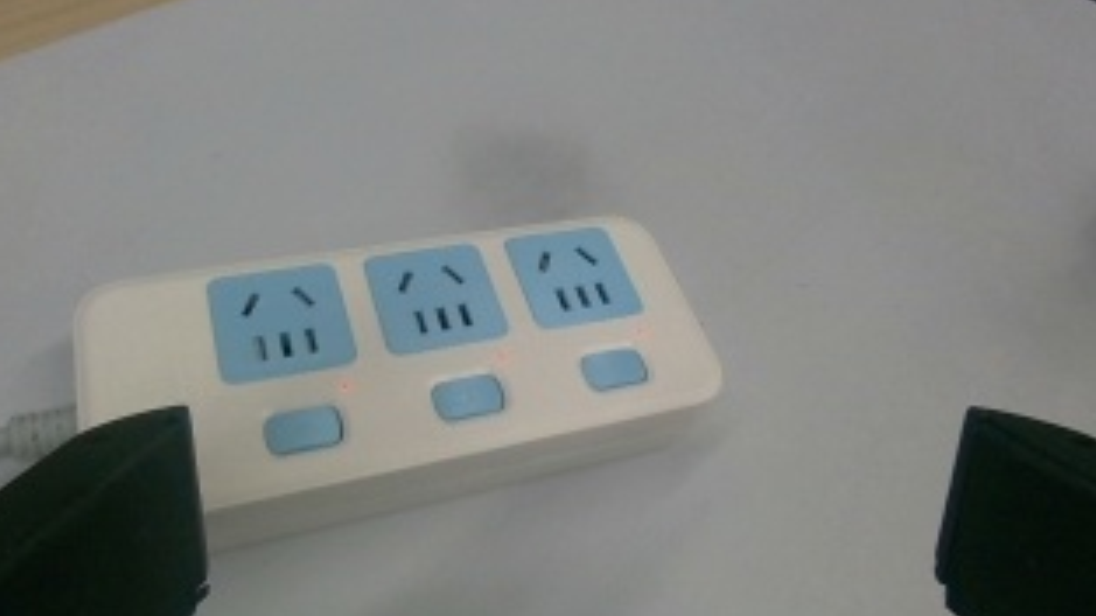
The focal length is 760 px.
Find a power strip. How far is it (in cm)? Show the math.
Pixel: (404, 372)
Edge pixels: (375, 248), (418, 503)
Size in the image = √((418 − 375)² + (503 − 248)²) = 259 px
Actual size ≈ 7.3 cm
Distance from the camera = focal length × actual size / size in the image = 760 × 7.3 / 259 = 21.4 cm
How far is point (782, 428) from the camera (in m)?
0.242
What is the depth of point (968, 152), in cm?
34.1
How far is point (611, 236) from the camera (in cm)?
23.5
